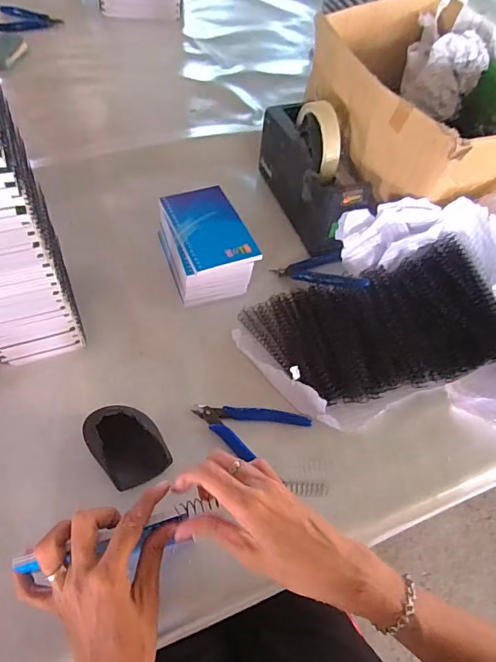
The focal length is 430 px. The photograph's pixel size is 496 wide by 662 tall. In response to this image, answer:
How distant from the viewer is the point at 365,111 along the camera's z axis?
569 millimetres

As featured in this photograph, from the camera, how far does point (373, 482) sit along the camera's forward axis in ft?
1.393

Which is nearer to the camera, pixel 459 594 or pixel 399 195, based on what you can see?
pixel 399 195

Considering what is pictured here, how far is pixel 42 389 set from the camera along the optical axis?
454 millimetres

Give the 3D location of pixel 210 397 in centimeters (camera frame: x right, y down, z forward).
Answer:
(-4.2, 7.6, 46.9)

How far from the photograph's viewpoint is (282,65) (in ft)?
3.126

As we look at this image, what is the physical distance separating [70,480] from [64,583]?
12.9 centimetres

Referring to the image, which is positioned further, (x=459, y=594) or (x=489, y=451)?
(x=459, y=594)

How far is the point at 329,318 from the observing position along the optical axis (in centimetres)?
53.2

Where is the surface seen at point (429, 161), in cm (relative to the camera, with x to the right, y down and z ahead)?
(19.7, -17.7, 52.4)

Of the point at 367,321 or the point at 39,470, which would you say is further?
the point at 367,321

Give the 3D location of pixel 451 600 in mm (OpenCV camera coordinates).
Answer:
(525, 695, 1025)

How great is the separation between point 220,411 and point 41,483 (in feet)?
0.621

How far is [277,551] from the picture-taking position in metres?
0.287

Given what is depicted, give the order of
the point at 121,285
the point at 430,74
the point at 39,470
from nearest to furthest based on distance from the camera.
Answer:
the point at 39,470 → the point at 121,285 → the point at 430,74

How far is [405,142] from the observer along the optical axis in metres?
0.538

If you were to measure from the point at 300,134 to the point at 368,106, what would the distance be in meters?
0.087

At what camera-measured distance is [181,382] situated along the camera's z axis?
47.6 centimetres

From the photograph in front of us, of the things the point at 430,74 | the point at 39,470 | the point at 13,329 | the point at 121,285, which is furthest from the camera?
the point at 430,74

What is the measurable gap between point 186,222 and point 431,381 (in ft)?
1.107

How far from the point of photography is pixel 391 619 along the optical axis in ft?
0.906

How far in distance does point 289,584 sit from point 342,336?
0.988 feet

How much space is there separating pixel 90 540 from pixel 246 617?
0.821ft
